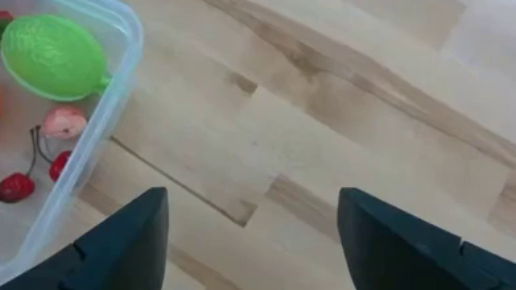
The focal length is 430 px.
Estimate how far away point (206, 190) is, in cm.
28.8
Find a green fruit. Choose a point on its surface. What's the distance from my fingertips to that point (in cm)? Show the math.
Where the fingertips would meet: pixel (265, 206), depth ≈ 10.9 cm
Green fruit: pixel (54, 54), depth ≈ 25.8 cm
Forward = object depth - fingertip depth = 25.8 - 10.9 = 14.9 cm
Right of the fingertips ≈ -11.2 cm
Down from the fingertips ≈ -6.6 cm
Distance = √(forward² + right² + down²) = √(14.9² + (-11.2)² + (-6.6)²) = 19.8 cm
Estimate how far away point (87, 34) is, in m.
0.275
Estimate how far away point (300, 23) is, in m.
0.311
